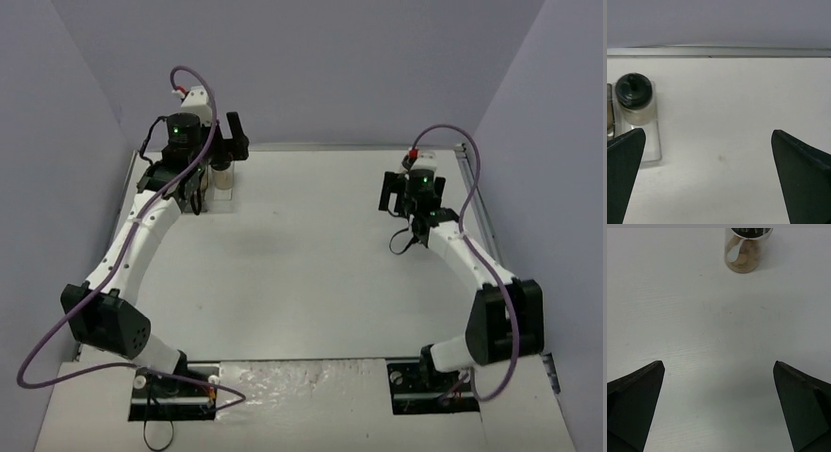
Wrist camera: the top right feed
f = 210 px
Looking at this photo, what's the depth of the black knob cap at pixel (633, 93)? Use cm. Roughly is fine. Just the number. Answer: 36
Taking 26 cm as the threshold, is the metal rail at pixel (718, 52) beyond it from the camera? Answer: Yes.
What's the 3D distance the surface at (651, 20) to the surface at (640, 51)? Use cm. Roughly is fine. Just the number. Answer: 10
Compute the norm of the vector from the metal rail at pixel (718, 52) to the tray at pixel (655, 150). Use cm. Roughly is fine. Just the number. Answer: 30
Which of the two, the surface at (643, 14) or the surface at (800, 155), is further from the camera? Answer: surface at (643, 14)
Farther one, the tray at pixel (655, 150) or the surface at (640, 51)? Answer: surface at (640, 51)
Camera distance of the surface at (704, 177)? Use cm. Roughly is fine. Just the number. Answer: 45
